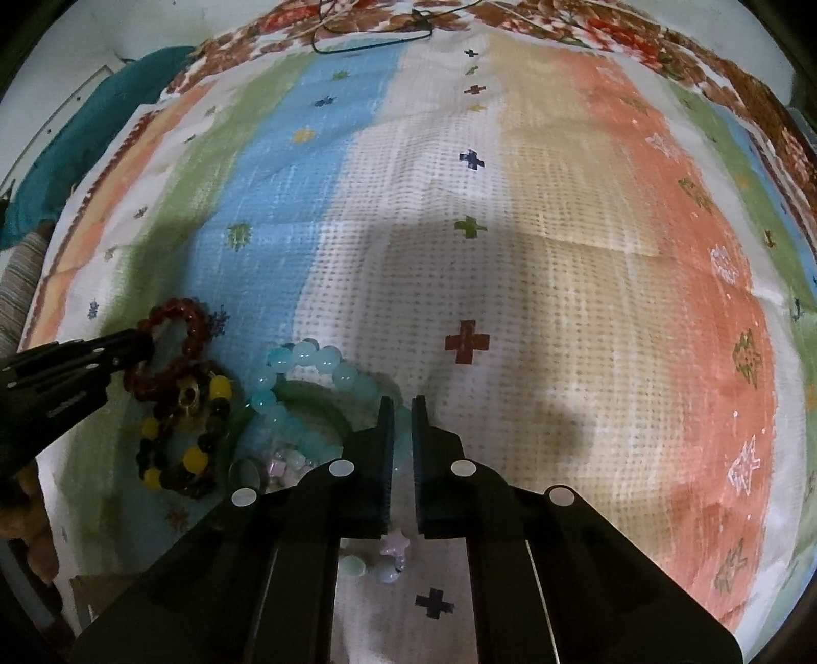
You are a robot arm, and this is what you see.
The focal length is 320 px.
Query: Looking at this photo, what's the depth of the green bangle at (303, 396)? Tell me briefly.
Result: 13.3 centimetres from the camera.
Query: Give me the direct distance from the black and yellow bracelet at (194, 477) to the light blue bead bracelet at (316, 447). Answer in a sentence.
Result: They're about 7.1 centimetres apart.
